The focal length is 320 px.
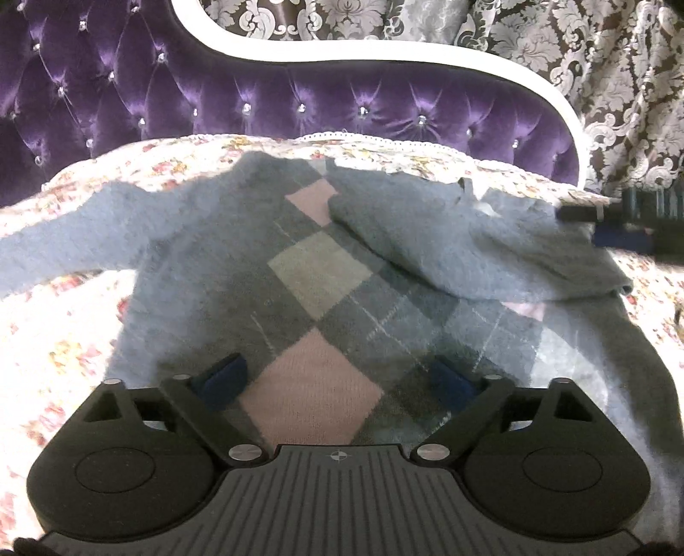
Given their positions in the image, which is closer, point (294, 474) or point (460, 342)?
point (294, 474)

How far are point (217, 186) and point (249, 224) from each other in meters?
0.076

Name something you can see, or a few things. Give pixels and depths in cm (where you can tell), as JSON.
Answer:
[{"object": "grey argyle sweater", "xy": [325, 300], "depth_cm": 17.5}, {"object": "flowered cover", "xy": [56, 342]}, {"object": "purple tufted sofa", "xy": [299, 99], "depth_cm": 42.3}]

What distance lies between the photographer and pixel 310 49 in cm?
39.5

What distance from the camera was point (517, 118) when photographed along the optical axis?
41.5 cm

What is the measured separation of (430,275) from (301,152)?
239 mm

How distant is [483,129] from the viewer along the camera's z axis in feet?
1.409

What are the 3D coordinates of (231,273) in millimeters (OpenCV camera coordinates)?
(-63, -7, 183)

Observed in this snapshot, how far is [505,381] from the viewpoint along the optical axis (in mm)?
90

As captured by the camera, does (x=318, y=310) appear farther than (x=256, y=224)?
No

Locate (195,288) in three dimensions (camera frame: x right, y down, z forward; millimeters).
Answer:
(-81, 2, 169)

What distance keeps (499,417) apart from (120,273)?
8.85 inches

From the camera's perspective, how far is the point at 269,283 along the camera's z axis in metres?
0.180

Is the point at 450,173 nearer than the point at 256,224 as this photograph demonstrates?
No

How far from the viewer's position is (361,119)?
0.433 metres

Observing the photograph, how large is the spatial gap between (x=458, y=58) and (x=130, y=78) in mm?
527

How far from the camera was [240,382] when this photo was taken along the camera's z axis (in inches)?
4.78

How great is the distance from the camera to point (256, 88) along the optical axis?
0.411 m
